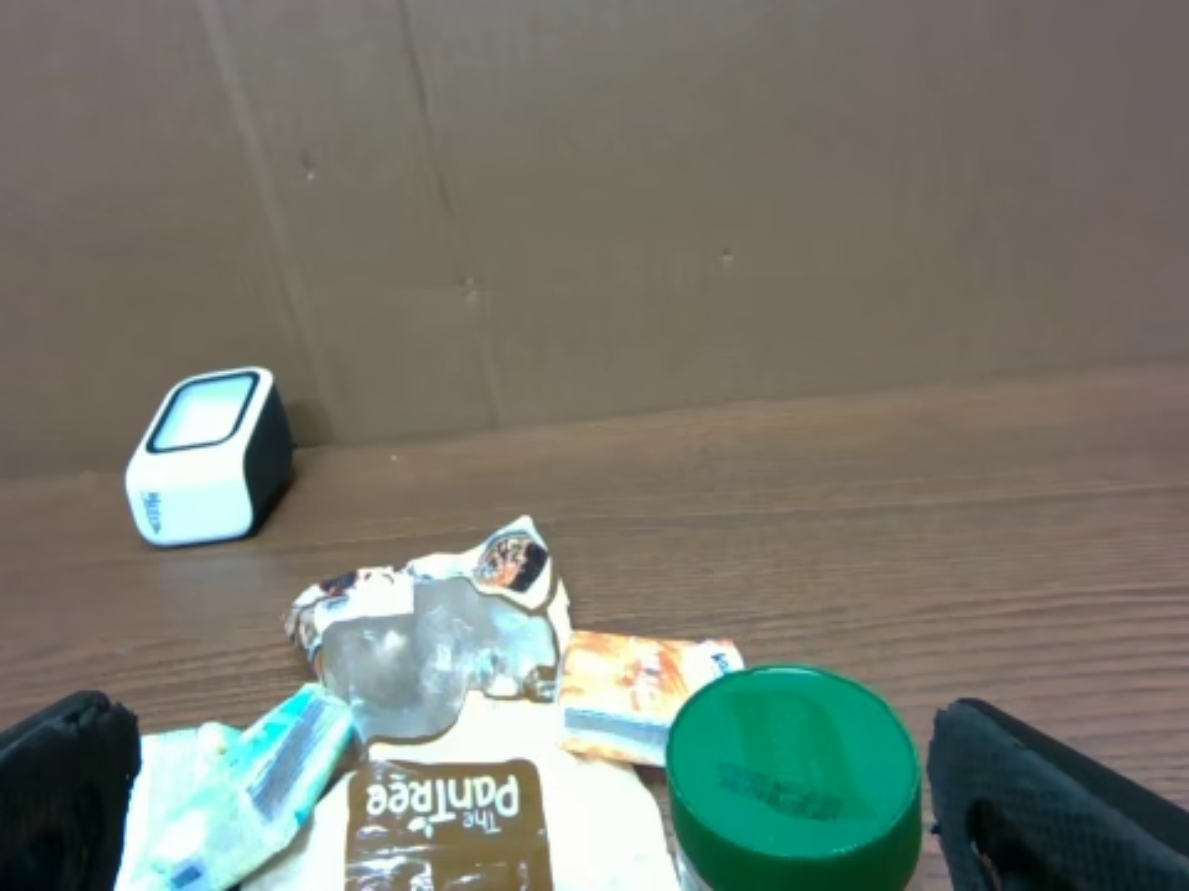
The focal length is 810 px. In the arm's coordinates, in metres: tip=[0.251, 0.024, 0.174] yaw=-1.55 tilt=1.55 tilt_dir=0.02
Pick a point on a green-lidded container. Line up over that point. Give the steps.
Green-lidded container: pixel (793, 770)
Spot straight below the gripper: below the picture
Gap right in the picture ≈ 0.046 m
Gap up in the picture ≈ 0.081 m
Picture right, in the arm's axes = (cos(yaw), sin(yaw)) = (cos(-1.55), sin(-1.55)) = (0.021, -1.000)
Picture up, in the arm's axes = (-sin(yaw), cos(yaw)) = (1.000, 0.021)
Move = gap right × picture right + gap up × picture up = 0.046 × (0.021, -1.000) + 0.081 × (1.000, 0.021) = (0.082, -0.044) m
Target = tip + move = (0.251, 0.024) + (0.082, -0.044) = (0.333, -0.020) m
Length of the move = √(0.082² + (-0.044)²) = 0.093 m
Lined up to begin with (within 0.02 m)? 0.093 ≥ 0.02, so no
